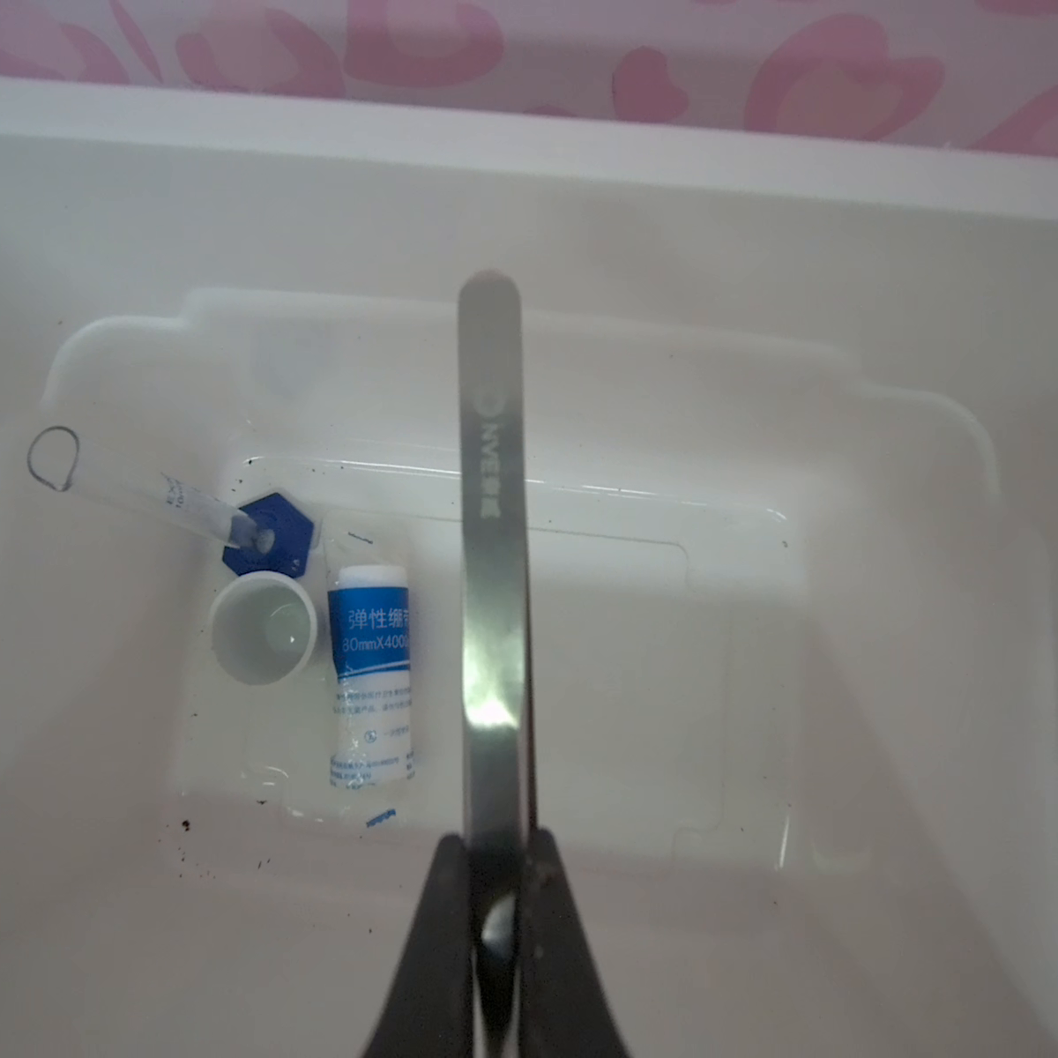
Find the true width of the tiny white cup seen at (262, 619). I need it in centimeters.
4.2 centimeters
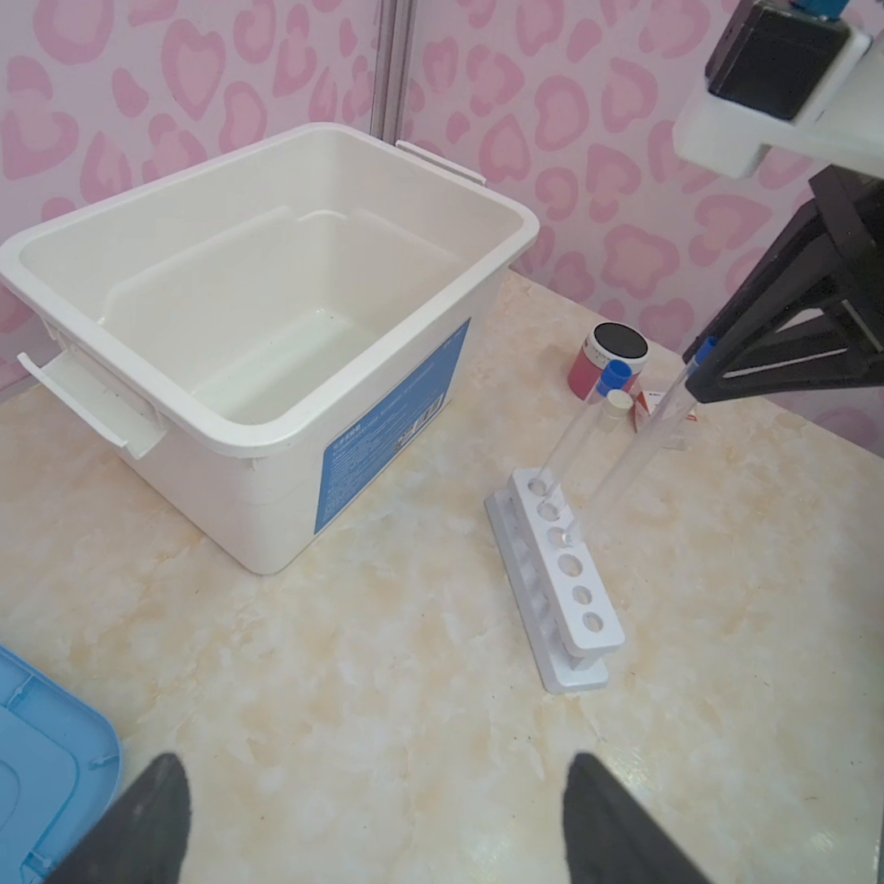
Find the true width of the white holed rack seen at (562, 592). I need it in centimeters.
6.2 centimeters
